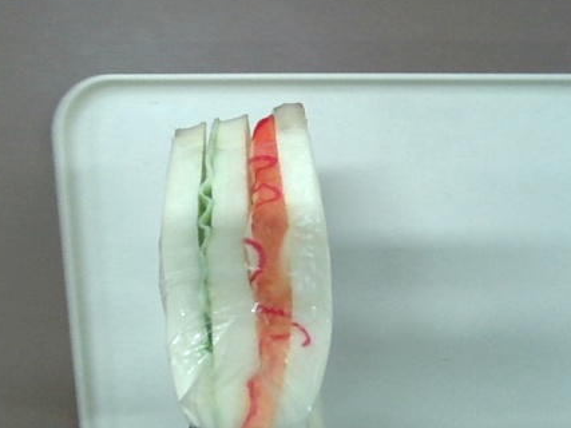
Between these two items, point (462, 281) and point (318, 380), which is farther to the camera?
point (462, 281)

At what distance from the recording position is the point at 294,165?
15.3cm

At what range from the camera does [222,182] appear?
0.152 meters

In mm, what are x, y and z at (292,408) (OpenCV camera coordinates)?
(2, 46, 120)

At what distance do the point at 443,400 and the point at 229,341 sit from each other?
0.249m

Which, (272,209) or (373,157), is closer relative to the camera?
(272,209)

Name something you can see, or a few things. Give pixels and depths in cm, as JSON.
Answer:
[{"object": "sandwich", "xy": [246, 289], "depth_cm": 13.4}, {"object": "tray", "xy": [496, 274], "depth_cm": 31.9}]

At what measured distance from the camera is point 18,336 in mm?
325

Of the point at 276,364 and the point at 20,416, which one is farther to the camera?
the point at 20,416

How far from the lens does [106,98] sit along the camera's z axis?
304 mm

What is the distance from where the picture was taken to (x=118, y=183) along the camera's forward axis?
31.1 centimetres

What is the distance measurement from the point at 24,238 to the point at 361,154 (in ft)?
0.692

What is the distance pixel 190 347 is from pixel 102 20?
23.8cm

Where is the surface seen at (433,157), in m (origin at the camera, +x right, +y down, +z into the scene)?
(0.088, -0.033, 0.310)

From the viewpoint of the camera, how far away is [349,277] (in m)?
0.318

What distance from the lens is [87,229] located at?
314 mm

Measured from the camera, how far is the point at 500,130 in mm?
308

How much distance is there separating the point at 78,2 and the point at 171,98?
0.073 meters
